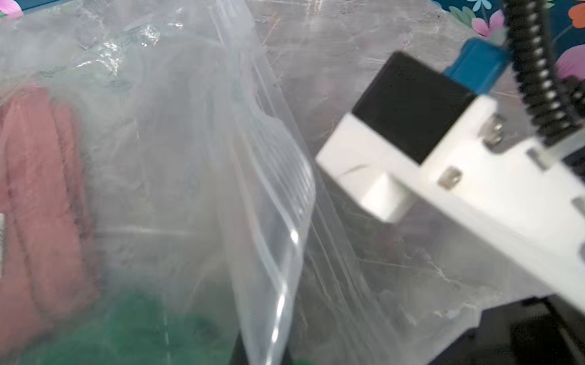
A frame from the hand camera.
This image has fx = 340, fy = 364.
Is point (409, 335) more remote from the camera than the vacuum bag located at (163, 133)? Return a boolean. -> false
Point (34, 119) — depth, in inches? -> Roughly 9.8 in from the viewpoint.
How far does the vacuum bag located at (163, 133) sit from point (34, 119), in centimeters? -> Close to 10.1 cm.
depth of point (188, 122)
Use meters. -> I'd say 0.269 m.
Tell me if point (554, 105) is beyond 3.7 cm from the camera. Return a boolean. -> true
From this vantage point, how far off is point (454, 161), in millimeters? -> That's 89 mm.
